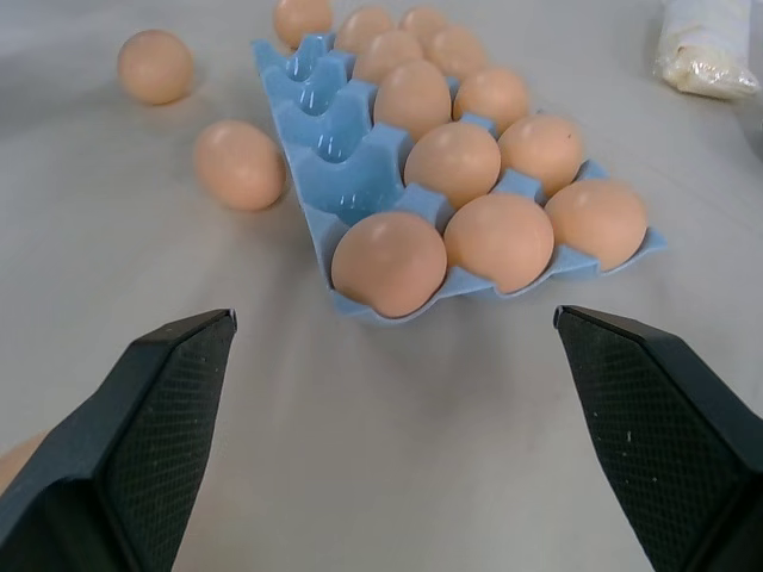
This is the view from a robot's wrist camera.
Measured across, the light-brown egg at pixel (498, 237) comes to 4 cm.
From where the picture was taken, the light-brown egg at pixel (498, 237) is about 18 cm away.
